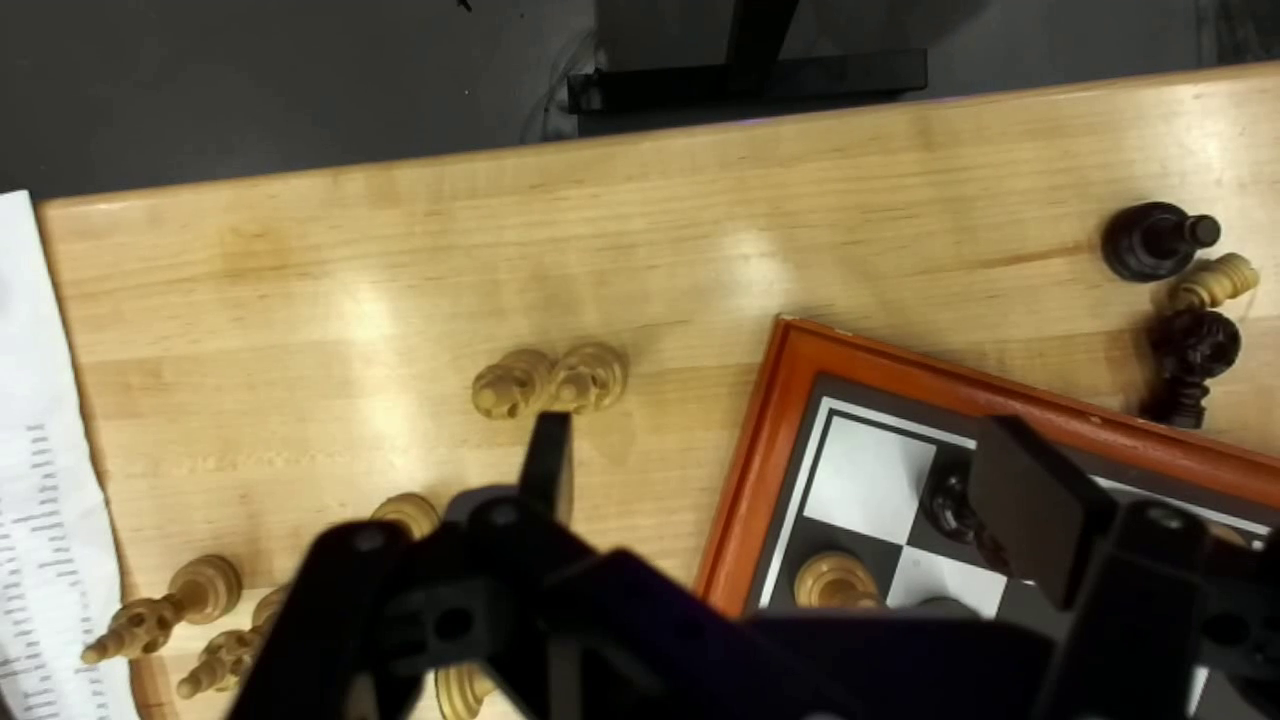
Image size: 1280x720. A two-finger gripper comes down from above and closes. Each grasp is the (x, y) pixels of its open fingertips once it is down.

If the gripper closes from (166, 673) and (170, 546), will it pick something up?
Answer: Yes

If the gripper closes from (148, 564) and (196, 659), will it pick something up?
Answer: Yes

